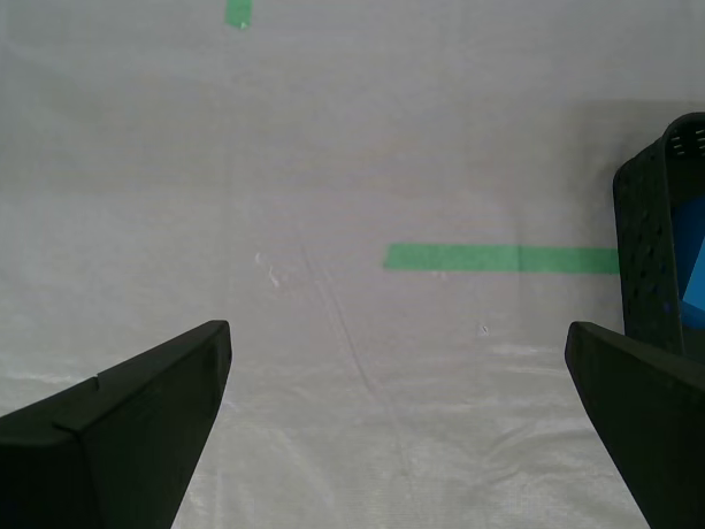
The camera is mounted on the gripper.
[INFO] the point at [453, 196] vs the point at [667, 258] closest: the point at [667, 258]
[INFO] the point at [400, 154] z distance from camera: 32.5 cm
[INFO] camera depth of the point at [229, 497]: 28.7 cm
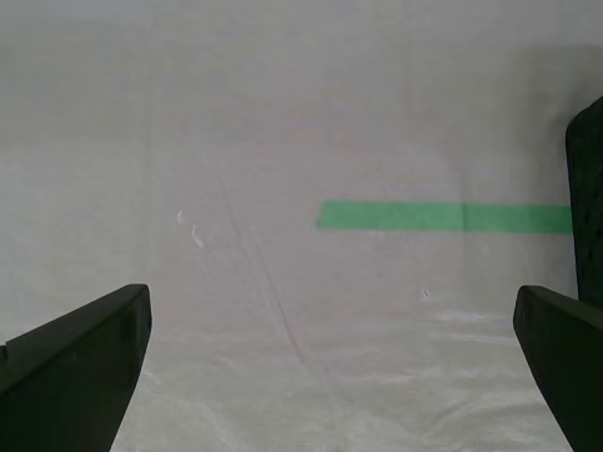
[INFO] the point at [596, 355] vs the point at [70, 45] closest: the point at [596, 355]
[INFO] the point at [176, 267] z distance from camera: 30.4 cm
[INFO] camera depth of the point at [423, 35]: 33.6 cm
